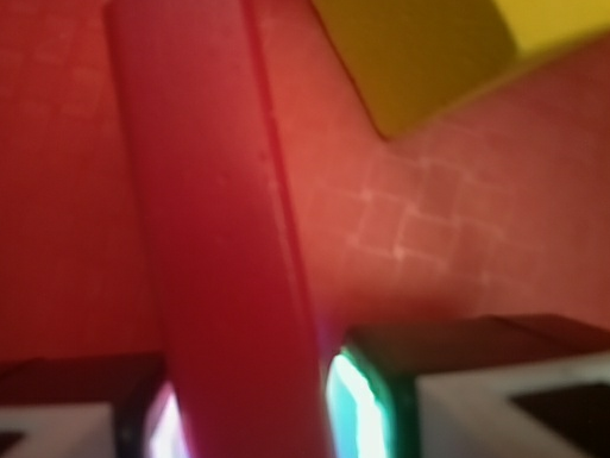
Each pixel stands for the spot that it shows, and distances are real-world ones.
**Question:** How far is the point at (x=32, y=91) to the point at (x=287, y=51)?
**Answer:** 5 cm

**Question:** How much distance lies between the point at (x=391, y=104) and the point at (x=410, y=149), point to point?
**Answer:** 1 cm

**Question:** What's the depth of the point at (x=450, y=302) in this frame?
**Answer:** 7 cm

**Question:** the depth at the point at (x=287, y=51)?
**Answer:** 7 cm

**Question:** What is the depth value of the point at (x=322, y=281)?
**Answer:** 7 cm

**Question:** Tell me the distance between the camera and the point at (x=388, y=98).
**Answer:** 6 cm

